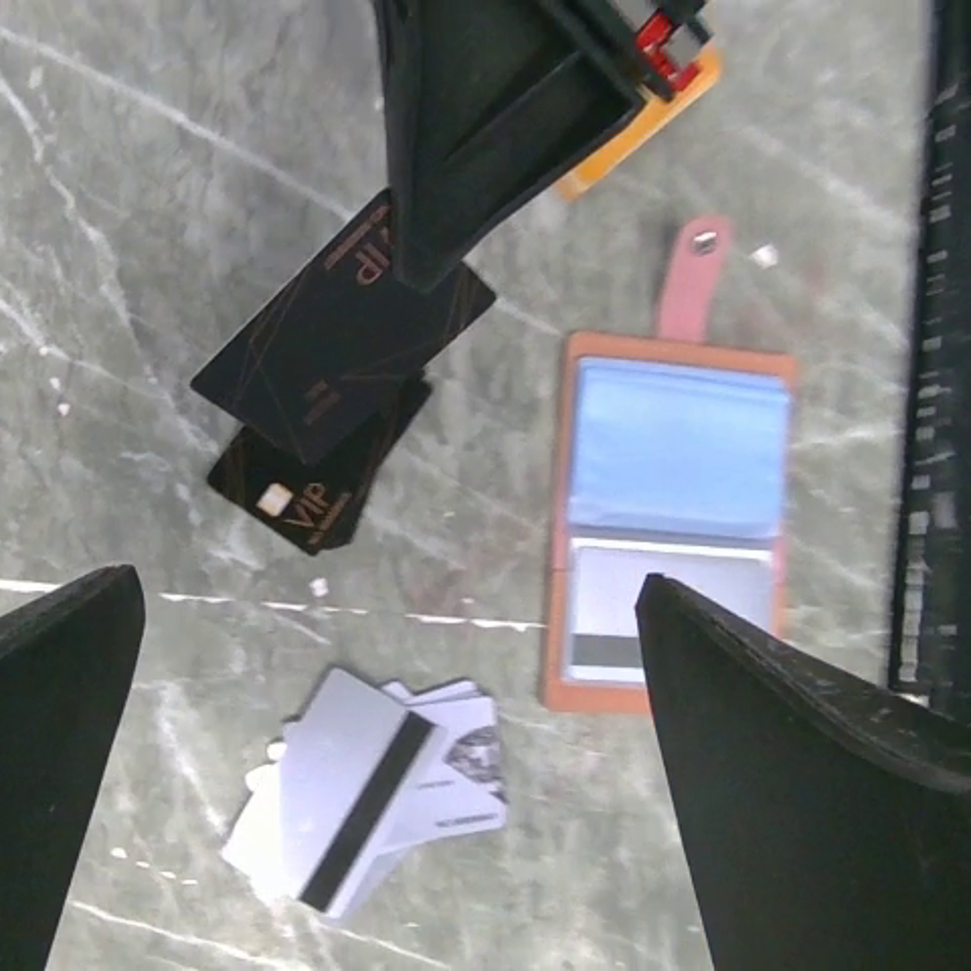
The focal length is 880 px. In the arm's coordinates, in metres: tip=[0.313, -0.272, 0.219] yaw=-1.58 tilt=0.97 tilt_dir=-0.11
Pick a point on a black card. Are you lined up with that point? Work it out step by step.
Black card: at (350, 332)
Going straight down, the gripper lands at: (339, 574)
Gap right in the image: about -0.002 m
Gap up in the image: about 0.074 m
Image right, in the arm's axes = (cos(yaw), sin(yaw)) = (cos(-1.58), sin(-1.58)) = (-0.009, -1.000)
Image up, in the arm's axes = (-sin(yaw), cos(yaw)) = (1.000, -0.009)
Move = gap right * image right + gap up * image up = -0.002 * (-0.009, -1.000) + 0.074 * (1.000, -0.009) = (0.074, 0.001) m
Target = tip + move = (0.313, -0.272) + (0.074, 0.001) = (0.387, -0.271) m
Distance to move = sqrt(0.074^2 + 0.001^2) = 0.074 m
Lined up (within 0.02 m)? 0.074 >= 0.02, so no
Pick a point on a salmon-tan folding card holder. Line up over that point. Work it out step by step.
Salmon-tan folding card holder: at (672, 435)
Going straight down, the gripper lands at: (339, 574)
Gap right in the image: about 0.139 m
Gap up in the image: about 0.058 m
Image right, in the arm's axes = (cos(yaw), sin(yaw)) = (cos(-1.58), sin(-1.58)) = (-0.009, -1.000)
Image up, in the arm's axes = (-sin(yaw), cos(yaw)) = (1.000, -0.009)
Move = gap right * image right + gap up * image up = 0.139 * (-0.009, -1.000) + 0.058 * (1.000, -0.009) = (0.057, -0.140) m
Target = tip + move = (0.313, -0.272) + (0.057, -0.140) = (0.370, -0.412) m
Distance to move = sqrt(0.057^2 + (-0.140)^2) = 0.151 m
Lined up to begin with (within 0.02 m)? 0.151 >= 0.02, so no
